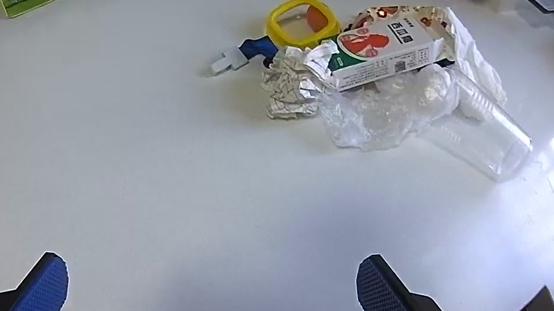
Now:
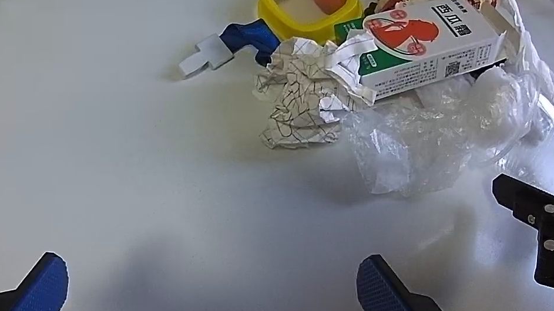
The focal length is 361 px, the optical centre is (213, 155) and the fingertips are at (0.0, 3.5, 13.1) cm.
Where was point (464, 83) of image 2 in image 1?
[410, 76]
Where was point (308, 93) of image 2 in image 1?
[293, 79]
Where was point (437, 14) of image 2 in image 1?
[390, 29]
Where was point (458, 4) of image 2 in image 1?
[408, 22]
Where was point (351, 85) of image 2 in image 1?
[321, 74]
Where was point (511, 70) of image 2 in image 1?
[449, 66]
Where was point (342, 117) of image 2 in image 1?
[316, 96]
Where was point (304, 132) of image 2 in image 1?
[292, 106]
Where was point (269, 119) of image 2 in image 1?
[270, 99]
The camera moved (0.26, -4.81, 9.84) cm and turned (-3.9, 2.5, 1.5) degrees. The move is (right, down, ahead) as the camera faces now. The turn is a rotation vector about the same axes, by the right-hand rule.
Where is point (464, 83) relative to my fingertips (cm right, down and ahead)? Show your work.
Same point in image 1: (410, 76)
Lens distortion: too large to triangulate
Depth by eye: about 17.8 cm
Right of the camera: about 15.3 cm
Down from the camera: about -4.4 cm
From the fingertips = (right, down, depth) - fingertips = (15.3, -4.4, 17.8) - (0.0, 3.5, 13.1) = (15.3, -7.9, 4.7) cm
Would closing now pinch that exact spot? no
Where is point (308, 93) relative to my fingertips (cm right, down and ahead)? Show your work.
Same point in image 1: (293, 79)
Lens distortion: too large to triangulate
Depth by eye: about 16.5 cm
Right of the camera: about 4.5 cm
Down from the camera: about -3.0 cm
From the fingertips = (right, down, depth) - fingertips = (4.5, -3.0, 16.5) - (0.0, 3.5, 13.1) = (4.5, -6.5, 3.4) cm
Would closing now pinch that exact spot? no
